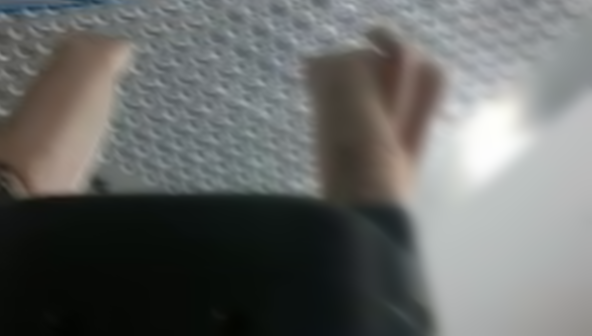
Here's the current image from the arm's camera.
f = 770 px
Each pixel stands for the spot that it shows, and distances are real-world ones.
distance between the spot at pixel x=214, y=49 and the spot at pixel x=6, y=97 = 14.8 centimeters.
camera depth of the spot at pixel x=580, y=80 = 57.7 centimeters.
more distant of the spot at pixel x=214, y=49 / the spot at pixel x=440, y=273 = The spot at pixel x=440, y=273.
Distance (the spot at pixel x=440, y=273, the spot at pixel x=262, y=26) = 129.5 centimeters.
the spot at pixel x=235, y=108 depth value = 55.2 centimeters.
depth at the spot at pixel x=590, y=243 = 171.7 centimeters.
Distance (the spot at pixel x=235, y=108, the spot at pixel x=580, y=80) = 25.4 centimeters.
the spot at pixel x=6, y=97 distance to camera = 52.1 centimeters.
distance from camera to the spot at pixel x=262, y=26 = 51.3 centimeters.
